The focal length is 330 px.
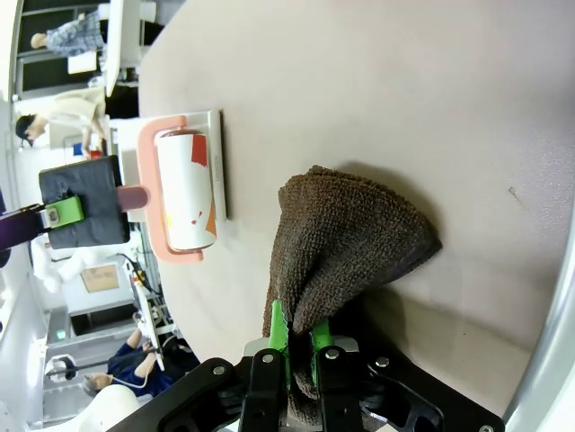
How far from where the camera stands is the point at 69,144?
3.861 meters

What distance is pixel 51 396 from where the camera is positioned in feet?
10.412

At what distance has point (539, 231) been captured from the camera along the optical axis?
9.2 centimetres

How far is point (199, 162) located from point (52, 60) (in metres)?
4.925

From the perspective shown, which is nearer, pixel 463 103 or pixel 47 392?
pixel 463 103

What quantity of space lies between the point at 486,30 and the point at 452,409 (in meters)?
0.127

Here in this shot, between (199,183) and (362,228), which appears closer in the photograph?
(362,228)

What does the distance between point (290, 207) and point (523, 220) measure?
0.321ft

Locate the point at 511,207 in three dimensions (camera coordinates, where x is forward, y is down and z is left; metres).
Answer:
(0.100, -0.005, -0.082)

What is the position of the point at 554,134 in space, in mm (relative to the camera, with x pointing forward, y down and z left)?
(81, -29, -89)

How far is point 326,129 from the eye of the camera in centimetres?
17.9

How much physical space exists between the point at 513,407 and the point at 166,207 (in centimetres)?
28.9

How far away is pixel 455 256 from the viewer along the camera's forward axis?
125 mm

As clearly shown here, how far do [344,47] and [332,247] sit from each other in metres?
0.106

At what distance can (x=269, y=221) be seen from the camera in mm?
252

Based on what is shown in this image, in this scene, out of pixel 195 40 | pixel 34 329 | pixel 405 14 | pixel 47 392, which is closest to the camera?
pixel 405 14

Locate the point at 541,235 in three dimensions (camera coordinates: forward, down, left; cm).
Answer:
(9.2, 0.5, -9.0)

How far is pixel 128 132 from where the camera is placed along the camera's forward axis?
0.303m

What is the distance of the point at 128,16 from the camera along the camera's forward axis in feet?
3.686

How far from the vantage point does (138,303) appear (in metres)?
2.251

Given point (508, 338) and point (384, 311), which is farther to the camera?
point (384, 311)

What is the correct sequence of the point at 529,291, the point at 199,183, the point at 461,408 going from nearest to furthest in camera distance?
1. the point at 461,408
2. the point at 529,291
3. the point at 199,183
